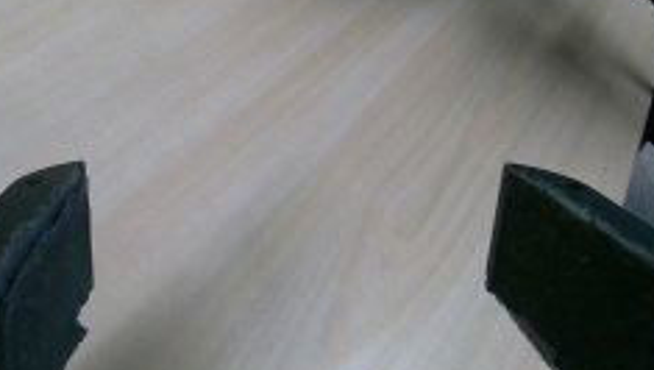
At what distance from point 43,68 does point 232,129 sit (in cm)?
5.8

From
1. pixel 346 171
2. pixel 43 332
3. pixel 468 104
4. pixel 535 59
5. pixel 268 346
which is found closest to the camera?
pixel 43 332

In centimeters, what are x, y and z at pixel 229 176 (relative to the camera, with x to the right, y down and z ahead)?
(-2.9, -0.2, 17.5)

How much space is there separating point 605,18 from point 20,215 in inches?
14.09

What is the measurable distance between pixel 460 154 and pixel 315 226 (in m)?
0.078

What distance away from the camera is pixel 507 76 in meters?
0.279

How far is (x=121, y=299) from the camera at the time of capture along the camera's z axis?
5.53 inches

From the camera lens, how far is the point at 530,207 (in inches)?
3.74

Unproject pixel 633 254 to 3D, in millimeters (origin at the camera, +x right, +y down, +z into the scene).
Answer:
(35, 8, 77)

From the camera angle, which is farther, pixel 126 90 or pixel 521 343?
pixel 521 343

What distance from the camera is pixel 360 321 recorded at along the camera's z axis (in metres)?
0.173

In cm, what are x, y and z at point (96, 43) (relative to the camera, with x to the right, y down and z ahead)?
(-7.0, -4.3, 17.4)

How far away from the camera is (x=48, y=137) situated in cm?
15.0

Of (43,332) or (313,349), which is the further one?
(313,349)

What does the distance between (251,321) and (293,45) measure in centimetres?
10.6

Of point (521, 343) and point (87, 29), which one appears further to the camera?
point (521, 343)

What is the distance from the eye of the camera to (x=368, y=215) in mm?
195

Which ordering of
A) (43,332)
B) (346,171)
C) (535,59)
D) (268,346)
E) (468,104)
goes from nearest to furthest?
(43,332)
(268,346)
(346,171)
(468,104)
(535,59)

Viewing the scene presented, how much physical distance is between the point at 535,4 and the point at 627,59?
0.199ft

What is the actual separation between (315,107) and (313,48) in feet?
0.090

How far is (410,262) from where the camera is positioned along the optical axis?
19.4 centimetres

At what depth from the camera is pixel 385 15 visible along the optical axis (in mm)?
256

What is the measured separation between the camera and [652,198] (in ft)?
5.110
